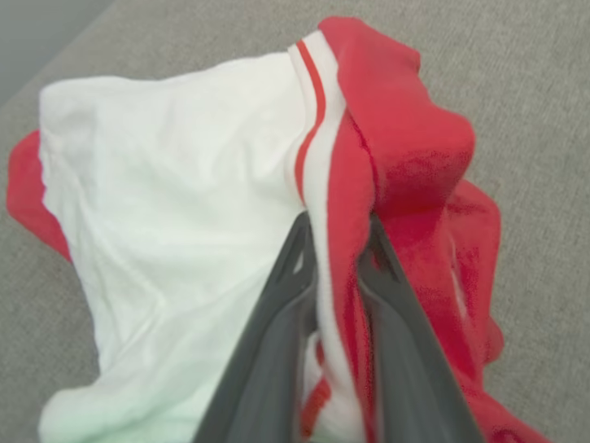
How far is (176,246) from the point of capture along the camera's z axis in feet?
0.361

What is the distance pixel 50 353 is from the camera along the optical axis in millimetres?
180

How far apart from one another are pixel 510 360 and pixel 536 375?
0.011 m

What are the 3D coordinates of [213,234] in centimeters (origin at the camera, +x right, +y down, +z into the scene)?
(-2.2, 0.3, 11.0)

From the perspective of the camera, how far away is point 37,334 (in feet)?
0.605

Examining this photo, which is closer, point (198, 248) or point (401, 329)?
point (401, 329)

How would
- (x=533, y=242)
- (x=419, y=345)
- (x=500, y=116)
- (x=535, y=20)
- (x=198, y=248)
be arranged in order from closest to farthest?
(x=419, y=345) < (x=198, y=248) < (x=533, y=242) < (x=500, y=116) < (x=535, y=20)

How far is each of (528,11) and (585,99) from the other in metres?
0.067

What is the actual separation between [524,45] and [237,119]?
184 mm

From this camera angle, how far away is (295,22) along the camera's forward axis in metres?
0.242

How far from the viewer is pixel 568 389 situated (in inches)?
5.81

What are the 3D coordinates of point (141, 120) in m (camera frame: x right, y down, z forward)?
(-0.047, -0.031, 0.123)

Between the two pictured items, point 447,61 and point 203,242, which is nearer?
point 203,242

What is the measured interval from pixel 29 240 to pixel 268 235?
0.528ft

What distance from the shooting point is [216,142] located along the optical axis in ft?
0.383

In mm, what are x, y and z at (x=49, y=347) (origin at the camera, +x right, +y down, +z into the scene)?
(-107, 55, 181)

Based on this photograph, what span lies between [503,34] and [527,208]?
109 mm

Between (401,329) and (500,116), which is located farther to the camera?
(500,116)

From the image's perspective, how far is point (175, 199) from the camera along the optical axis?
0.372ft

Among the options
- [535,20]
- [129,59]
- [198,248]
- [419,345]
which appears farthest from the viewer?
[129,59]

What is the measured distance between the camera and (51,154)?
13.3cm

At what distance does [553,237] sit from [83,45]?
1.035 feet

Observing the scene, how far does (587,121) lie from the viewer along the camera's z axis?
0.613ft
